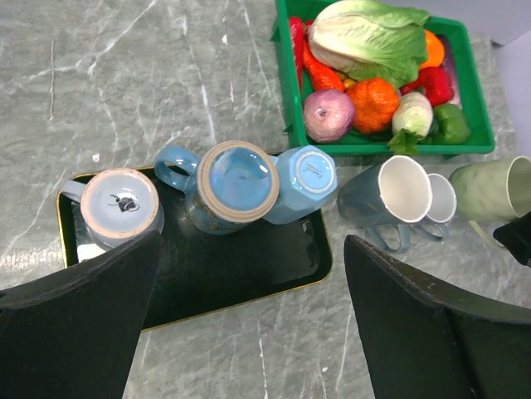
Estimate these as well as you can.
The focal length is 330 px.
- Tell me the sideways distance I'd have to cover to line up with the grey-white cup at (119, 201).
- left by 13.1cm
- In the left-right direction, how far is the blue cup at (390, 193) from the fingers?
- right by 16.1cm
- Which side of the fingers is the black tray at (209, 273) on, and how far over?
- left by 6.4cm
- Along the approach direction, how far is the grey-white cup at (119, 201) past the fingertips?
- about 10.9cm
